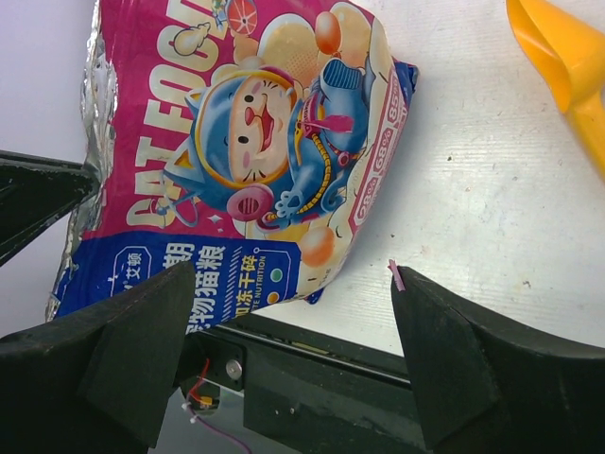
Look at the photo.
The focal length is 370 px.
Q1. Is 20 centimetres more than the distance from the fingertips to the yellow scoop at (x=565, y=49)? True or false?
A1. false

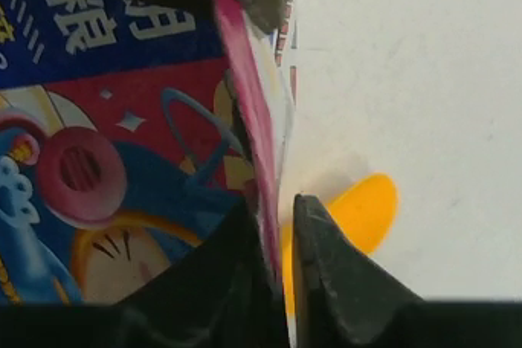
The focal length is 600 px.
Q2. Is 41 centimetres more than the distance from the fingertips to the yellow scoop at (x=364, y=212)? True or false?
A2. true

